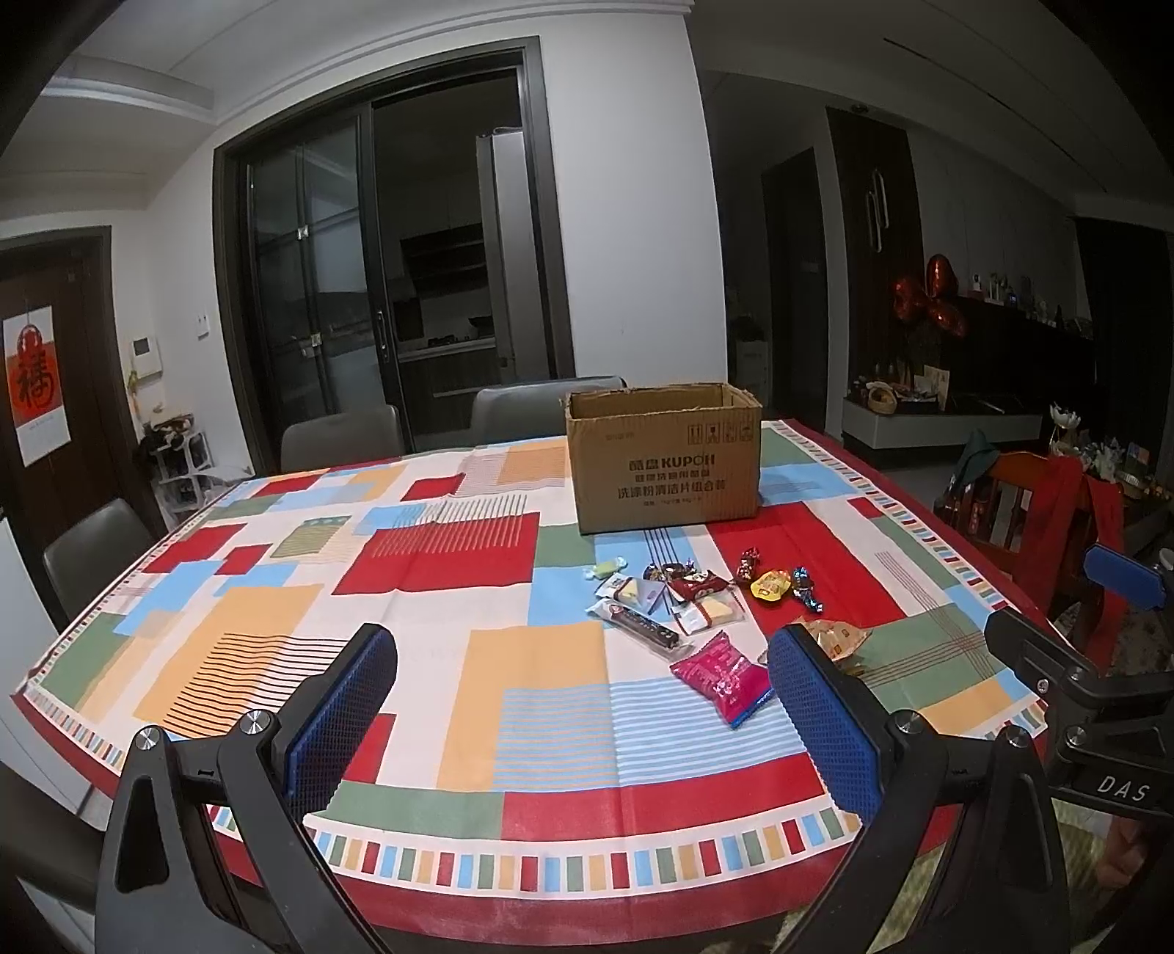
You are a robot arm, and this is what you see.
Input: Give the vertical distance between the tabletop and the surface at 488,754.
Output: ~0.0 inches
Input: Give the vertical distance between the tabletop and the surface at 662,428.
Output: ~5.2 inches
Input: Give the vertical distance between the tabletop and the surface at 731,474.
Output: ~2.6 inches
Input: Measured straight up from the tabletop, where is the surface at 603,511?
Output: ~1.3 inches
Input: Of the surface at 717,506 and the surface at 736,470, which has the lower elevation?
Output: the surface at 717,506
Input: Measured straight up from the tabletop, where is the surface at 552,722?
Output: ~0.0 inches
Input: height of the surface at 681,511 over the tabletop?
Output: ~0.9 inches
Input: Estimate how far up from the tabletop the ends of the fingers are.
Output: ~7.8 inches
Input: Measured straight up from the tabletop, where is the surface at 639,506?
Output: ~1.4 inches
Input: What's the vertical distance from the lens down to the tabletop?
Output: ~11.2 inches
